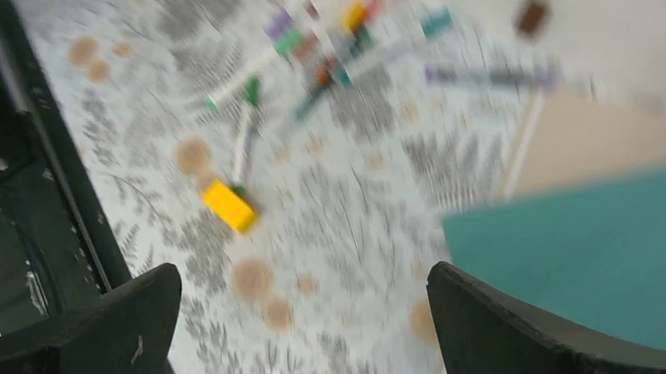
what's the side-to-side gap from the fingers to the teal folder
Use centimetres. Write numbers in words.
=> Right by twenty-four centimetres.
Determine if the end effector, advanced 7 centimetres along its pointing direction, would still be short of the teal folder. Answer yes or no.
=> Yes.
